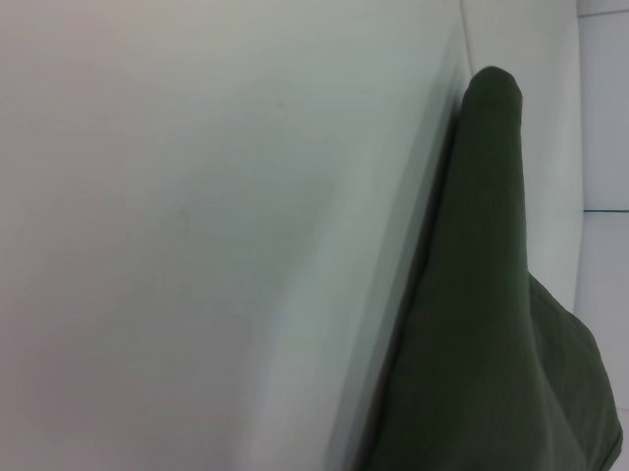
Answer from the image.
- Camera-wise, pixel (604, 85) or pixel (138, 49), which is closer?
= pixel (138, 49)
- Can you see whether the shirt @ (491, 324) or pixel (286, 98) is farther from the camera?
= shirt @ (491, 324)
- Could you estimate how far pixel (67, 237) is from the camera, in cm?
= 9.7
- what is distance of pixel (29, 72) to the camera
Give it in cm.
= 9.0
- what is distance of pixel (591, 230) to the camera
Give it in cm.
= 106.5
